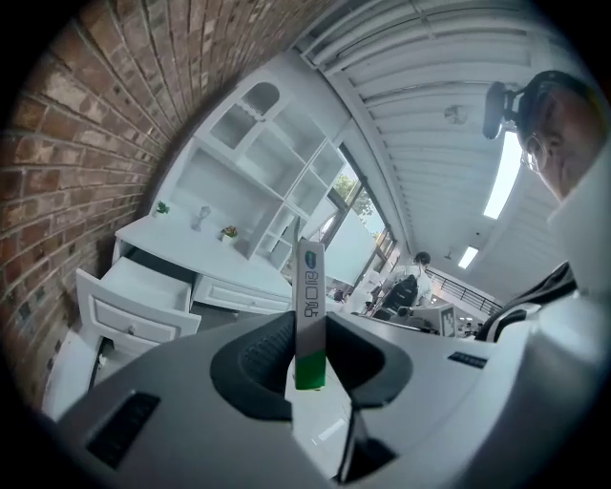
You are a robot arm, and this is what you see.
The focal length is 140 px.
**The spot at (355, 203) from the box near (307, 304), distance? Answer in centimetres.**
Approximately 256.3 cm.

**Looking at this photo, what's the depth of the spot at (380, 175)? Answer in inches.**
About 82.1 in from the camera.

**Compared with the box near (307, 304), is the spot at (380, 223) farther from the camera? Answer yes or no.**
Yes.

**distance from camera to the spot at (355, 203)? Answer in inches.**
94.7 in, roughly.

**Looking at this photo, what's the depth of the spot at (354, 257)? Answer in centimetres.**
Roughly 295.6 cm.

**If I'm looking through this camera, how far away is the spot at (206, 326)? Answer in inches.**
Depth: 39.9 in.

